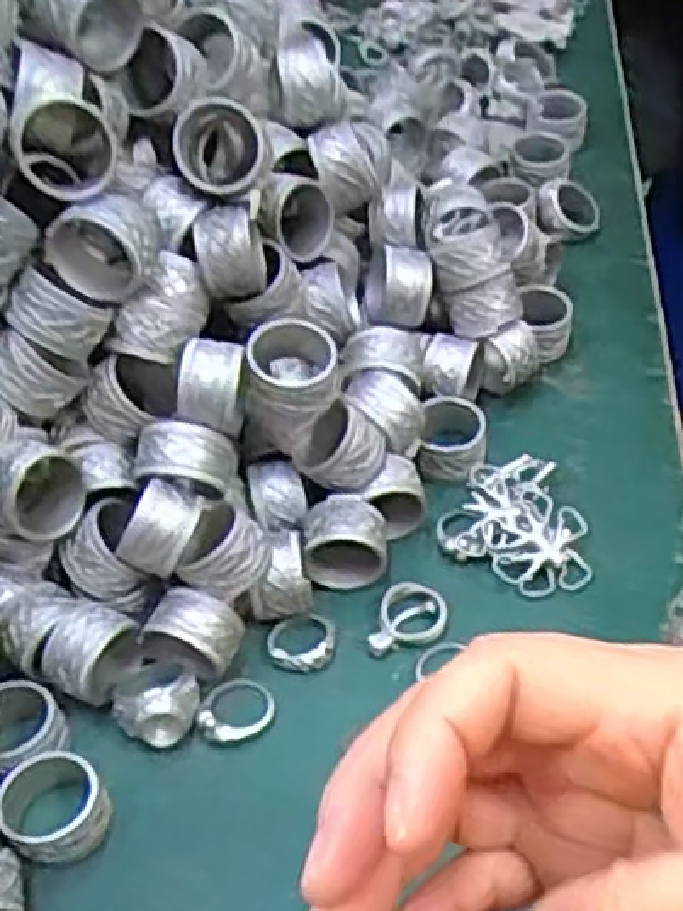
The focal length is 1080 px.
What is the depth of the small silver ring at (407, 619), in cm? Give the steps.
Endpoints: (377, 619), (448, 619)
Real span ≈ 2.3 cm
Span in pixels = 448 − 377 = 71 px
Depth = focal length × real span ÷ span in pixels = 1080 × 2.3 ÷ 71 = 35.0 cm
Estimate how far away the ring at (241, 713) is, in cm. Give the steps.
Endpoints: (197, 713), (276, 713)
Real span ≈ 2.4 cm
Span in pixels = 276 − 197 = 79 px
Depth = focal length × real span ÷ span in pixels = 1080 × 2.4 ÷ 79 = 32.8 cm
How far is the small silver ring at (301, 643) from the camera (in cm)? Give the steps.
Endpoints: (266, 643), (336, 643)
Real span ≈ 2.2 cm
Span in pixels = 336 − 266 = 70 px
Depth = focal length × real span ÷ span in pixels = 1080 × 2.2 ÷ 70 = 33.9 cm
